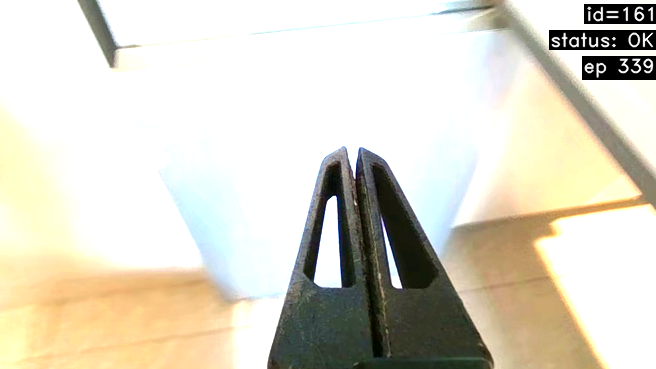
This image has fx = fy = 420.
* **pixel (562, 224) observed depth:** 135.7 cm
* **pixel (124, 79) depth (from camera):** 55.6 cm
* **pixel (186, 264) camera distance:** 110.9 cm
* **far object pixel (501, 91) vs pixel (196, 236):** pixel (196, 236)
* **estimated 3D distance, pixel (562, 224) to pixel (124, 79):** 133.7 cm
